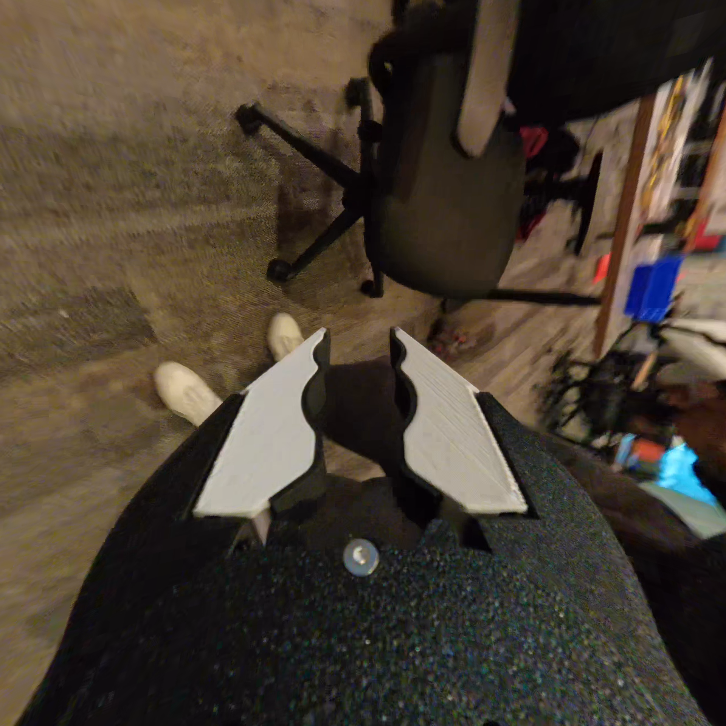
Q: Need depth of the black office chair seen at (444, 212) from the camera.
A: 61.2 centimeters
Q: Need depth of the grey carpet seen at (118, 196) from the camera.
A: 65.9 centimeters
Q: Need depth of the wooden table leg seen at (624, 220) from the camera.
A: 87.9 centimeters
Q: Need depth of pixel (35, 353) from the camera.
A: 62.8 centimeters
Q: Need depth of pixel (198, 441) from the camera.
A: 7.8 centimeters
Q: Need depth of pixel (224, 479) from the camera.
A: 6.9 centimeters
